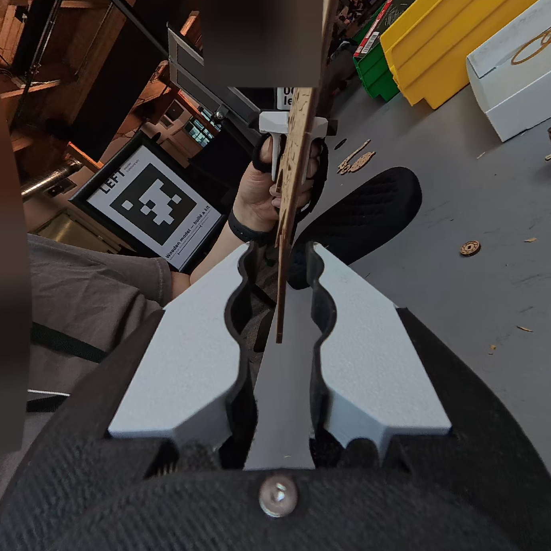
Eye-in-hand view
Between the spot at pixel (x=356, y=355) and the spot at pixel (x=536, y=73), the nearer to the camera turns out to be the spot at pixel (x=356, y=355).
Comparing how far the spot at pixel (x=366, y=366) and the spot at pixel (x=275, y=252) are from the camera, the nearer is the spot at pixel (x=366, y=366).
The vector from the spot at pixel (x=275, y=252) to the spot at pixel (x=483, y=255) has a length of 1985 millimetres.
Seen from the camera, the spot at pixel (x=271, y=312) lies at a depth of 674 millimetres.
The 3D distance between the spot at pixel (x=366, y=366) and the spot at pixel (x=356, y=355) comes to 4 millimetres.
